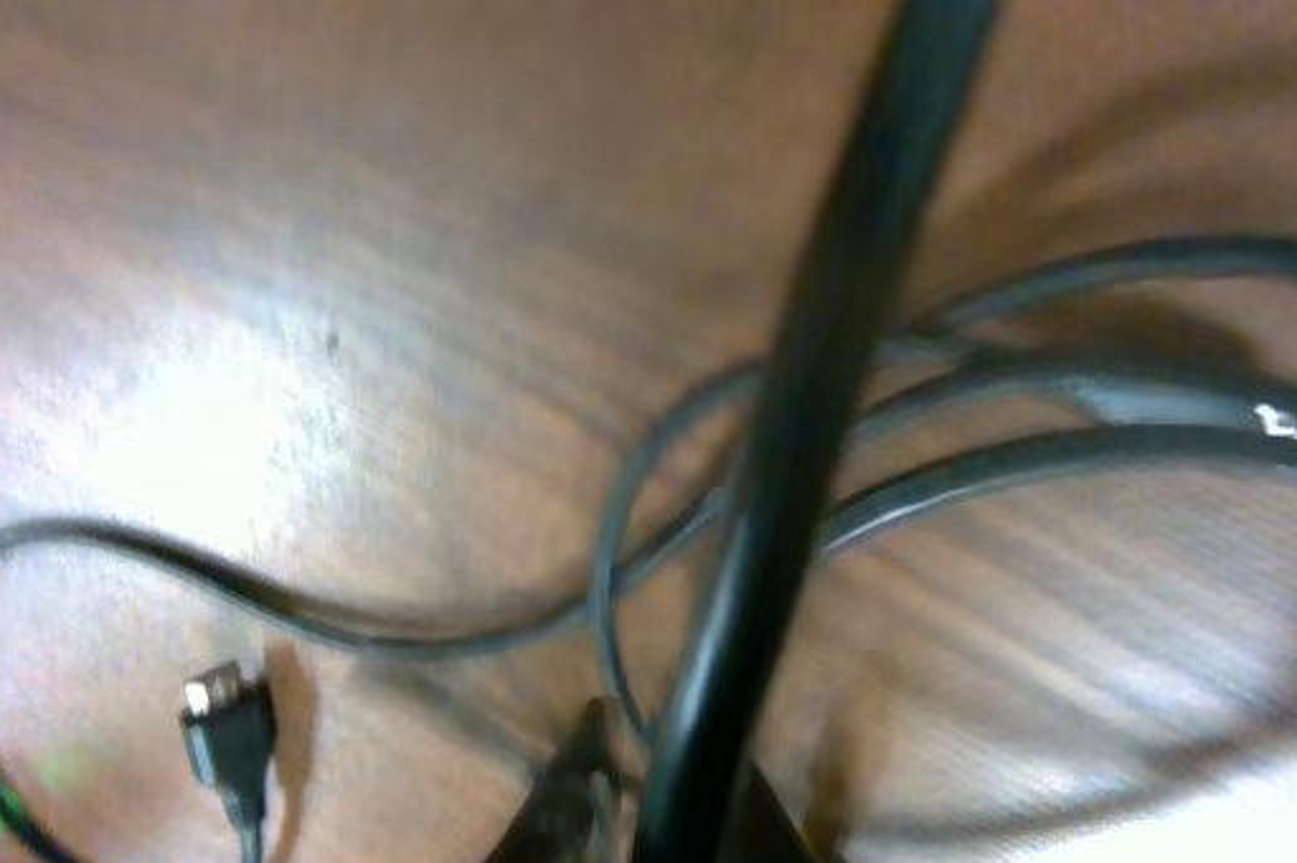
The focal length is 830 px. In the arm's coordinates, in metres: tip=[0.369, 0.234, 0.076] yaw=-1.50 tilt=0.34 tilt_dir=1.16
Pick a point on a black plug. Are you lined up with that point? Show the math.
Black plug: pixel (229, 732)
Going straight down, the gripper lands at: (782, 517)
Error right in the picture ≈ -0.154 m
Error up in the picture ≈ -0.082 m
Picture right, in the arm's axes = (cos(yaw), sin(yaw)) = (cos(-1.50), sin(-1.50)) = (0.071, -0.997)
Picture up, in the arm's axes = (-sin(yaw), cos(yaw)) = (0.997, 0.071)
Move = error right · picture right + error up · picture up = -0.154 · (0.071, -0.997) + (-0.082) · (0.997, 0.071) = (-0.093, 0.148) m
New position = tip + move = (0.369, 0.234) + (-0.093, 0.148) = (0.276, 0.382) m
Distance to move = √((-0.093)² + 0.148²) = 0.175 m
Lined up (within 0.02 m)? 0.175 ≥ 0.02, so no
